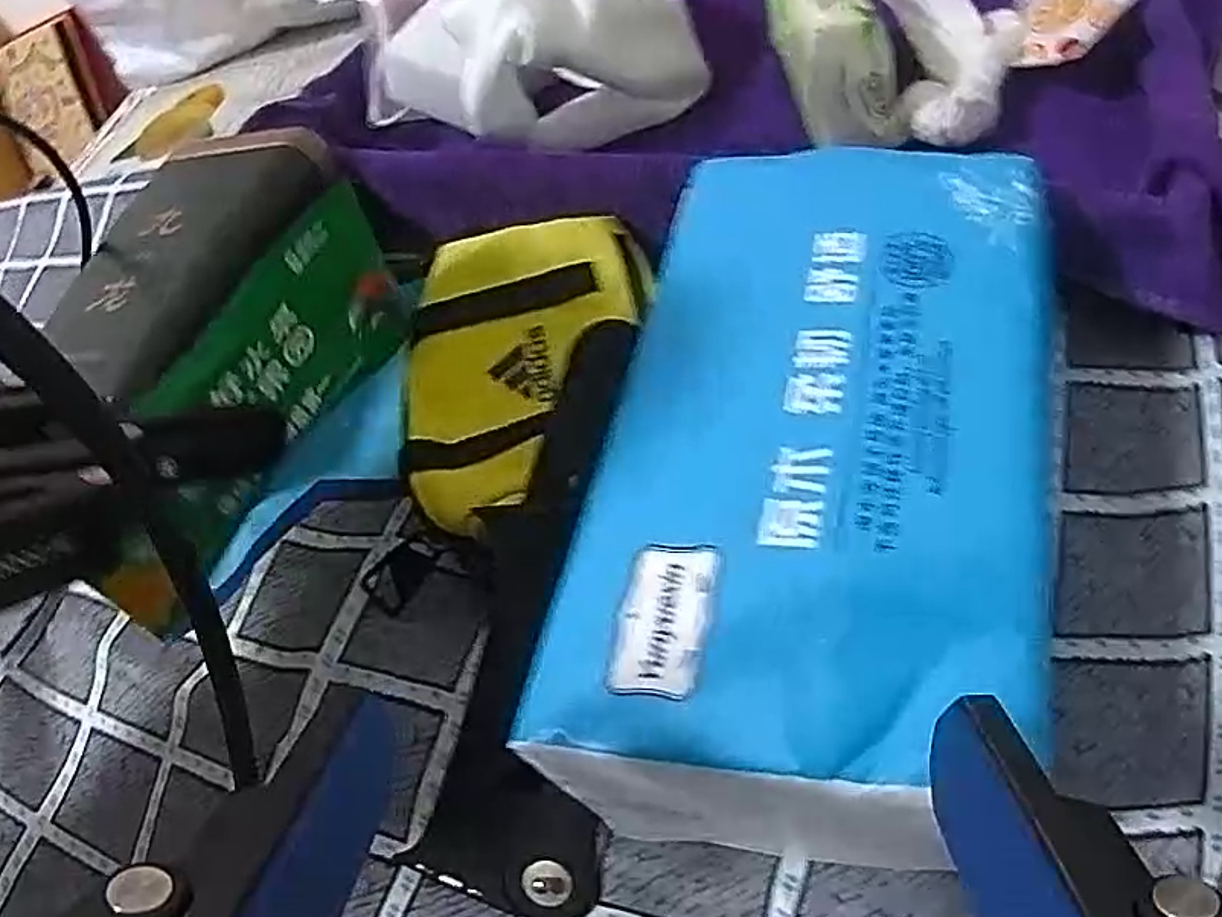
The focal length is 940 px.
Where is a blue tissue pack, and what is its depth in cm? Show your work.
Pixel: (826, 465)
Edges: (586, 500), (1056, 516)
Size in the image = sqrt((1056 - 586)^2 + (516 - 500)^2) = 470 px
Real size: about 8.5 cm
Depth = focal length * real size / size in the image = 940 * 8.5 / 470 = 17.0 cm
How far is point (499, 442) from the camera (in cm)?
24.0
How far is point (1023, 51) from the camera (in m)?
0.292
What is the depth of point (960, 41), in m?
0.293
